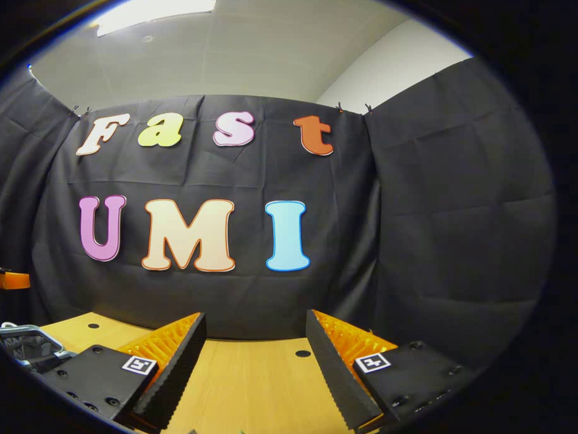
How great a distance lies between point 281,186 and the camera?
85.1 cm

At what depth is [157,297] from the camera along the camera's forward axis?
59.1cm

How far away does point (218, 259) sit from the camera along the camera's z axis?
2.306 feet

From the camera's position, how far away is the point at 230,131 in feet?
2.770

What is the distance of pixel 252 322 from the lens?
685 mm

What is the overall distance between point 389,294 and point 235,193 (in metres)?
0.882

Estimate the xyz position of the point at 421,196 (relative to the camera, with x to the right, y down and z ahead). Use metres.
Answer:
(0.601, -0.108, 0.761)

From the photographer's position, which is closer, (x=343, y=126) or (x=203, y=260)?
(x=203, y=260)

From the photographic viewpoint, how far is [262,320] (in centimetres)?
69.7

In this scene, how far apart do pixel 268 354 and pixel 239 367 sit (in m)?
0.140

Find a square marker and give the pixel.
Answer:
(139, 365)

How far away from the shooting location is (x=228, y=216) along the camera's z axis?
29.61 inches

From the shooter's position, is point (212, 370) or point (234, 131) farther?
point (234, 131)

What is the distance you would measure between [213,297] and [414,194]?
0.986 m

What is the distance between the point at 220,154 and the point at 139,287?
0.722 metres

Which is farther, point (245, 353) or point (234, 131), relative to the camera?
point (234, 131)

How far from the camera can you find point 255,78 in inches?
71.94

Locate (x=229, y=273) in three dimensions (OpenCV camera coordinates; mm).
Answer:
(-221, 243, 702)
